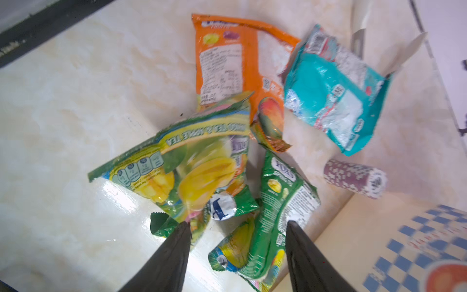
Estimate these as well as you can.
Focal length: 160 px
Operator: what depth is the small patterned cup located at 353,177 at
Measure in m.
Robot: About 0.223 meters
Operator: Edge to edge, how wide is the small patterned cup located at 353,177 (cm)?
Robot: About 3.7 centimeters
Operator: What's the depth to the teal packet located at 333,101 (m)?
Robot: About 0.225 meters
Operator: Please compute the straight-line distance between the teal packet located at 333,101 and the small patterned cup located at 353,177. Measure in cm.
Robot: About 10.2 centimeters
